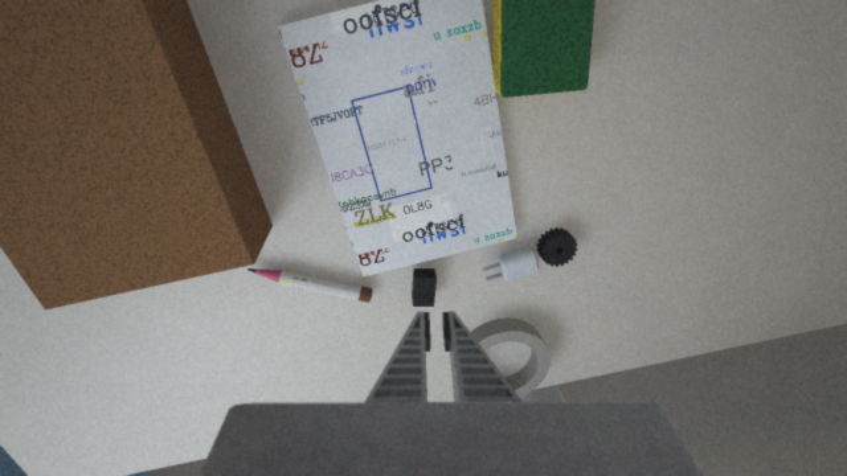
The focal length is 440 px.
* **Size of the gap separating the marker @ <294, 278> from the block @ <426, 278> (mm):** 42
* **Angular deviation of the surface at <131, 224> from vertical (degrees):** 90
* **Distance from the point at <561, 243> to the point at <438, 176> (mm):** 148
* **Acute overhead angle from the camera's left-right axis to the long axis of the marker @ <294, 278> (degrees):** 18
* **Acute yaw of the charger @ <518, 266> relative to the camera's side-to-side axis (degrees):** 18
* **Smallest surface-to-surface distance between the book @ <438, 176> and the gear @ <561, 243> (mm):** 27
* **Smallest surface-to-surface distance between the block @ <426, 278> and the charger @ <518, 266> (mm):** 50
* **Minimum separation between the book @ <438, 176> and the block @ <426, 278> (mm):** 10
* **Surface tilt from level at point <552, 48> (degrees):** 0
